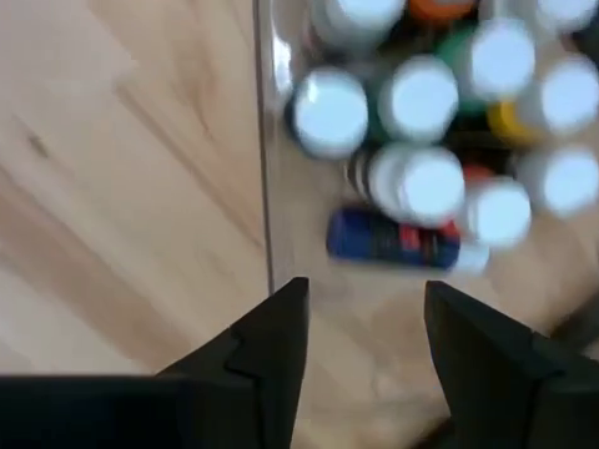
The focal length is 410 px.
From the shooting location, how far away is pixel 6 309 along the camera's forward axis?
0.255m

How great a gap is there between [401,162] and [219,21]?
5.65 inches

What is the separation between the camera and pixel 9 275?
0.824ft

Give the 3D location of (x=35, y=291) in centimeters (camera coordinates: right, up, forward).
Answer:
(-15.7, -4.0, 25.4)

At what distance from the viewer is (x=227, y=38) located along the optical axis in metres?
0.234

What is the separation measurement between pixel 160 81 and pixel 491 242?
195mm

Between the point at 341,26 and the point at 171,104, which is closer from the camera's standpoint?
the point at 341,26

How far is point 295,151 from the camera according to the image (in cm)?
24.9

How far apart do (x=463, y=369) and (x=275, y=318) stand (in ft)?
0.130

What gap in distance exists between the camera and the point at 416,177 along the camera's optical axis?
0.512ft

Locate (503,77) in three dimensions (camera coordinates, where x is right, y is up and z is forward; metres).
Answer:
(0.079, 0.057, 0.151)

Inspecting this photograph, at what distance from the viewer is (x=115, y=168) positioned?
24.4cm

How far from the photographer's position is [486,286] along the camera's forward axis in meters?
0.282

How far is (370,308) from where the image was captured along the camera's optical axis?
0.278 meters

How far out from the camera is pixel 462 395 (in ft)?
0.265

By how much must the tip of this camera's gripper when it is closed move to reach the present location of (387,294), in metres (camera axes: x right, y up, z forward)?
(0.042, -0.029, 0.168)

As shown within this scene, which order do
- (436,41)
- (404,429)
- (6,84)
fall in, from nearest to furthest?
(436,41), (6,84), (404,429)

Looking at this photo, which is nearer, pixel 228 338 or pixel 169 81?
pixel 228 338

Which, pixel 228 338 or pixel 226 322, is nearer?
pixel 228 338

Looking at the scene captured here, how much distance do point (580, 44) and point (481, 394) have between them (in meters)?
0.271

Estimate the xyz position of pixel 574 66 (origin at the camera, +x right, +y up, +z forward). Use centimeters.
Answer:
(10.9, 6.3, 15.2)

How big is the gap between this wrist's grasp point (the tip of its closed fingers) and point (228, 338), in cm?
4.8

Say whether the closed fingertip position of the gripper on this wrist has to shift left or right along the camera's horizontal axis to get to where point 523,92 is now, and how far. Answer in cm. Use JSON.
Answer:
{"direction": "right", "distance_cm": 7.6}

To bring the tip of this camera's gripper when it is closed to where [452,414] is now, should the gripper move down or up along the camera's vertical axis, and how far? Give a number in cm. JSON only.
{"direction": "down", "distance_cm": 2.2}

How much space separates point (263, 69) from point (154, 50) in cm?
6.1

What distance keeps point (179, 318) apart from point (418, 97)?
20.0 centimetres

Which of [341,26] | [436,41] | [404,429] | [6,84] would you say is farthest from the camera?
[404,429]
